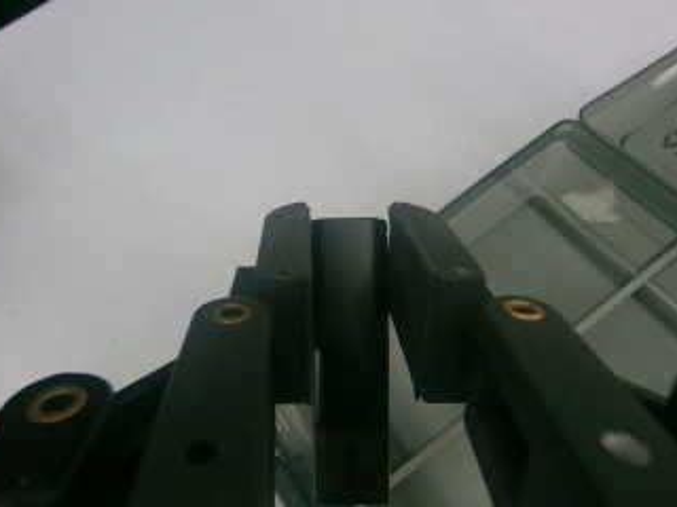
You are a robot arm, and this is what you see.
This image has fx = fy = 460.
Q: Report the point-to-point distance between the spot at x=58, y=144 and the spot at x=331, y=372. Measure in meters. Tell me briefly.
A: 0.212 m or so.
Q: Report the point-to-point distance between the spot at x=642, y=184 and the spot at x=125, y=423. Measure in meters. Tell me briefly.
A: 0.151 m or so.
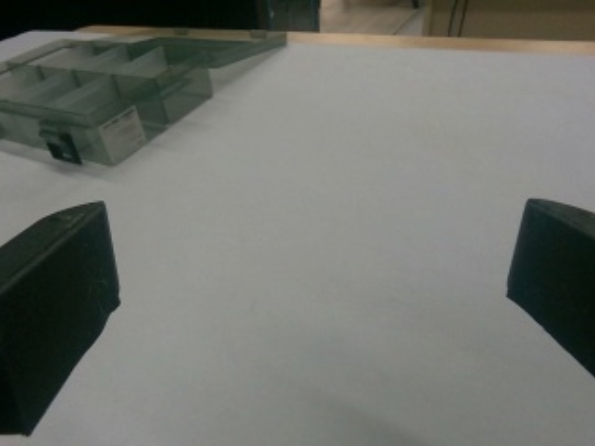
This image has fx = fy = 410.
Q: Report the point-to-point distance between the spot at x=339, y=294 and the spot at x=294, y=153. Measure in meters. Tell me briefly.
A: 0.121 m or so.
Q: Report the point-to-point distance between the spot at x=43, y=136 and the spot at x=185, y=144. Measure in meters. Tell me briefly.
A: 0.098 m or so.
